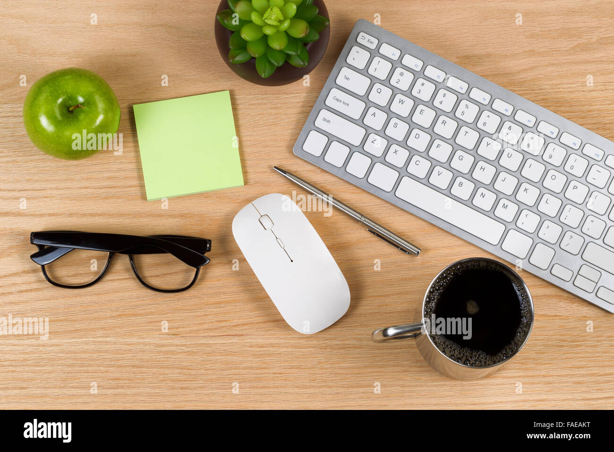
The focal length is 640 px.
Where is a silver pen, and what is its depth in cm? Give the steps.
Location: (355, 214)
Edge pixels: (274, 167), (417, 254)
Size in pixels = sqrt((417 - 274)**2 + (254 - 167)**2) = 167 px
True size ~ 13.2 cm
Depth = focal length * true size / size in pixels = 640 * 13.2 / 167 = 50.6 cm
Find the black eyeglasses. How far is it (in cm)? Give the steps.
Location: (101, 247)
Edge pixels: (31, 255), (208, 261)
Size in pixels = sqrt((208 - 31)**2 + (261 - 255)**2) = 177 px
True size ~ 14.0 cm
Depth = focal length * true size / size in pixels = 640 * 14.0 / 177 = 50.6 cm
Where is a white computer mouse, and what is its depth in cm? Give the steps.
Location: (291, 263)
Edge pixels: (251, 202), (330, 325)
Size in pixels = sqrt((330 - 251)**2 + (325 - 202)**2) = 146 px
True size ~ 11.2 cm
Depth = focal length * true size / size in pixels = 640 * 11.2 / 146 = 49.1 cm
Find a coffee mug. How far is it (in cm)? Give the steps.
Location: (470, 319)
Edge pixels: (374, 341), (527, 288)
Size in pixels = sqrt((527 - 374)**2 + (341 - 288)**2) = 162 px
True size ~ 11.4 cm
Depth = focal length * true size / size in pixels = 640 * 11.4 / 162 = 45.0 cm
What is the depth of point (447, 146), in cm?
50.1
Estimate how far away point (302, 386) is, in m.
0.500
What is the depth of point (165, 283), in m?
0.510
